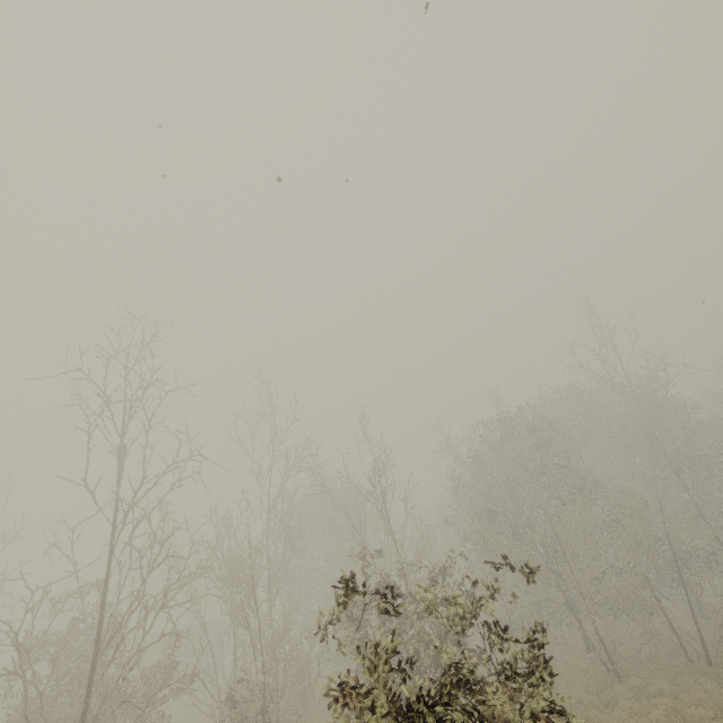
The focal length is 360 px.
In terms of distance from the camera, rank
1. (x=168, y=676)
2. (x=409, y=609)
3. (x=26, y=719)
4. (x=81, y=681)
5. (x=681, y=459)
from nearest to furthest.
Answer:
(x=26, y=719)
(x=409, y=609)
(x=81, y=681)
(x=168, y=676)
(x=681, y=459)

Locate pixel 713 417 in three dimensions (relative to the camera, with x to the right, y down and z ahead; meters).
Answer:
(15.74, 2.50, 16.17)

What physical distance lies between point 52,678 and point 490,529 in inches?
738

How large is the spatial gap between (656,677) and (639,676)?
1.92 ft

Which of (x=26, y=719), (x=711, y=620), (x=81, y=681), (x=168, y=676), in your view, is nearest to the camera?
(x=26, y=719)

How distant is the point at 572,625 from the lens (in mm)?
21531

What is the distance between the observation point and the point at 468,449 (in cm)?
2461

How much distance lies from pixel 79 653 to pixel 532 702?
18261 mm

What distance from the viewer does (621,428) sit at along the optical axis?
2475cm

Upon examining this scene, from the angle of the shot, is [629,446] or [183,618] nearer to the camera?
[629,446]

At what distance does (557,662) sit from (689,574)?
26.1 feet

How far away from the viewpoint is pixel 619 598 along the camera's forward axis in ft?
51.6

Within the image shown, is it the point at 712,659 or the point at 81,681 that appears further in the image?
the point at 712,659

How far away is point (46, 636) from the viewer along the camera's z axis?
1298 cm

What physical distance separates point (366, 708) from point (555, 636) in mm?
25246

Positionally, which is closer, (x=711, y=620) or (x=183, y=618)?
(x=711, y=620)

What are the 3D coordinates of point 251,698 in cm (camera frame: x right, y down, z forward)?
(-378, 1156, 1239)

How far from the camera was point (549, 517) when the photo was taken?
1695 centimetres

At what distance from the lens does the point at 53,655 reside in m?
13.4

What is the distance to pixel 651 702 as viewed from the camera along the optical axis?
1200cm

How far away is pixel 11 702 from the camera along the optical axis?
28.0m

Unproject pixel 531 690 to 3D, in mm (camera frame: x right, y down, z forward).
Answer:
(1918, 3715, 4078)

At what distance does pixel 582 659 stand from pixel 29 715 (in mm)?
23692
